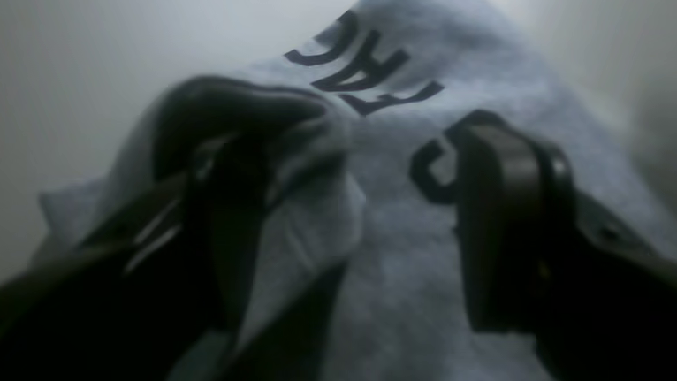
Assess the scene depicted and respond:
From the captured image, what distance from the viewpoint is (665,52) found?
213 millimetres

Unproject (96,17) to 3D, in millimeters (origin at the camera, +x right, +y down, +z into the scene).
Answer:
(-109, -78, 224)

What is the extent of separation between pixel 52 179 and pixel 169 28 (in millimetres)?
82

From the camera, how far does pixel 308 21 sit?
0.223 m

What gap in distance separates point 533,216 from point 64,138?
7.80 inches

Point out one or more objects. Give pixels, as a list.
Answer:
- T-shirt [419,27]

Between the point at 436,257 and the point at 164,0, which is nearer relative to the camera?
the point at 436,257

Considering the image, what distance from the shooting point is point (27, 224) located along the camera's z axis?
200 mm

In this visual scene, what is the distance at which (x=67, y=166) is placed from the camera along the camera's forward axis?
0.676ft

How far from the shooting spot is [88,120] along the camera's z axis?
0.211m

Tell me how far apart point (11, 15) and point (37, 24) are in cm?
1.3

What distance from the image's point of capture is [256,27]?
22.3cm

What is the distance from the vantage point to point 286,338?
6.40 inches

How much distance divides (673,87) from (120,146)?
0.246 metres

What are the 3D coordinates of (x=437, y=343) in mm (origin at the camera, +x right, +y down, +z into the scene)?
(33, 50, 157)

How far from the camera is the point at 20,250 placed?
197 millimetres
